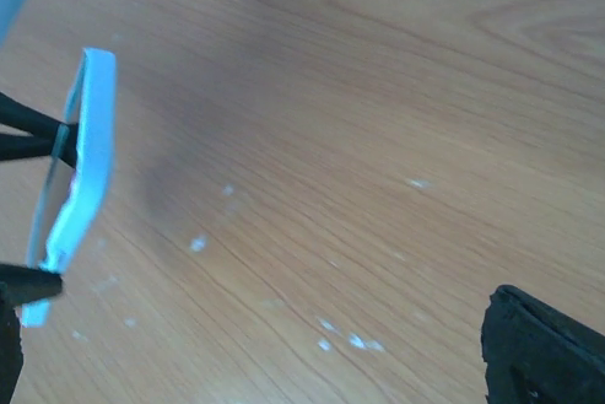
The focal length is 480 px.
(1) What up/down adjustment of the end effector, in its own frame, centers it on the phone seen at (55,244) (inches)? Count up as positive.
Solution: -2.0
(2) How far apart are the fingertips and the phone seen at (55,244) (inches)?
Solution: 4.6
